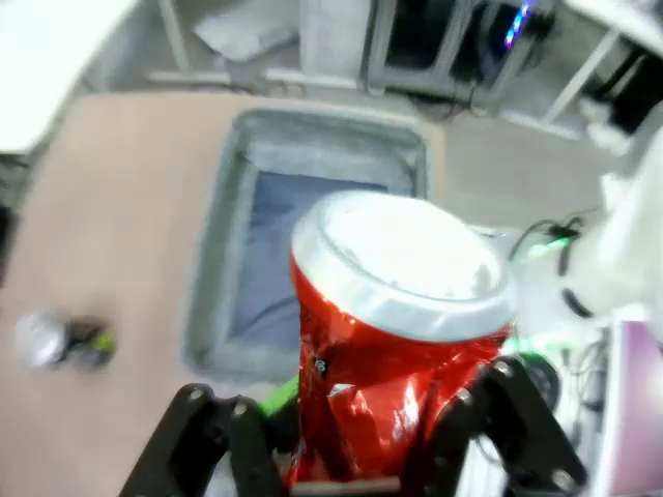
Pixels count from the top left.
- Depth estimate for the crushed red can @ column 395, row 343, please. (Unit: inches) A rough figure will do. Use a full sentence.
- The camera sees the crushed red can @ column 395, row 343 at a depth of 3 inches.
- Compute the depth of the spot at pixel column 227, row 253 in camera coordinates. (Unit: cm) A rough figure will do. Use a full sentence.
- The camera sees the spot at pixel column 227, row 253 at a depth of 41 centimeters.
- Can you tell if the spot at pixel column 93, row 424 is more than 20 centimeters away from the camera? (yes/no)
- Yes.
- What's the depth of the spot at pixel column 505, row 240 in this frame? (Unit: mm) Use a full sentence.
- The camera is separated from the spot at pixel column 505, row 240 by 598 millimeters.
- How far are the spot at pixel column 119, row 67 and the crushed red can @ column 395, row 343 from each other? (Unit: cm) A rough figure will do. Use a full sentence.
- As the crow flies, the spot at pixel column 119, row 67 to the crushed red can @ column 395, row 343 is 216 centimeters.
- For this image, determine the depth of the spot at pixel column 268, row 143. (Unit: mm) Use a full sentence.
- The depth of the spot at pixel column 268, row 143 is 442 millimeters.
